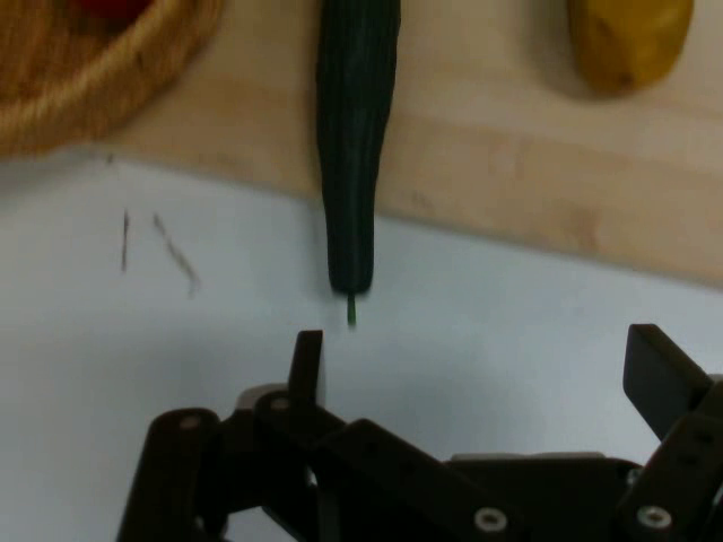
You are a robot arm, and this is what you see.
Guess how far the surface at (x=46, y=31) is from the lens.

roughly 13.9 inches

the camera and the surface at (x=623, y=35) more than 20 inches apart? (yes/no)

no

How far away does the surface at (x=580, y=168) sit from the point where this was shot?

roughly 12.7 inches

Find the depth of the surface at (x=362, y=53).

roughly 11.8 inches

I want to know how far the surface at (x=506, y=236) is from the camera.

roughly 12.7 inches

what is distance of the surface at (x=426, y=173) to the camera

roughly 12.9 inches

If you stretched a string from the surface at (x=623, y=35) straight to the surface at (x=426, y=173), how long would it be?

roughly 4.0 inches

